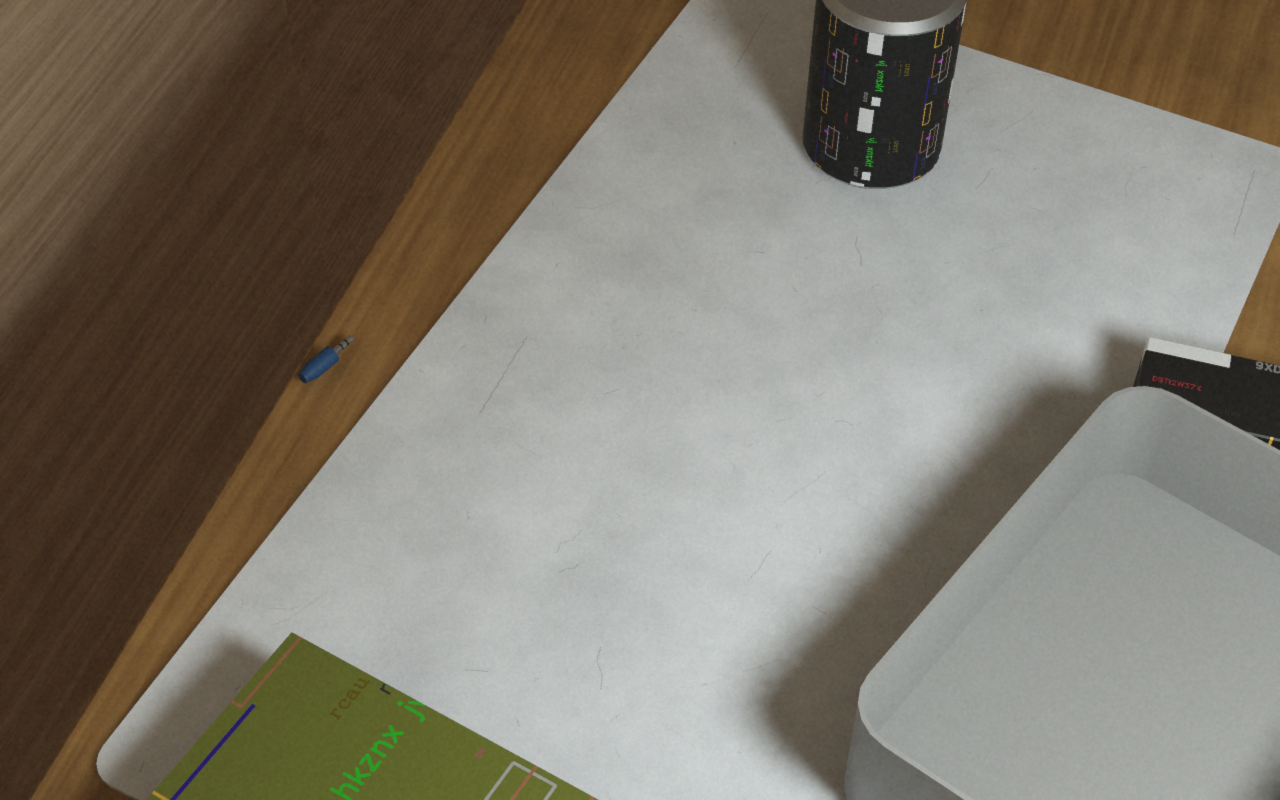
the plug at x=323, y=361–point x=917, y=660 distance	323 mm
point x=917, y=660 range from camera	839 mm
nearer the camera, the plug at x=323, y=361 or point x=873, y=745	point x=873, y=745
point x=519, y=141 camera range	1087 mm
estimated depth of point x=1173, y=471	919 mm
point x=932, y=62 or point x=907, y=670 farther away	point x=932, y=62
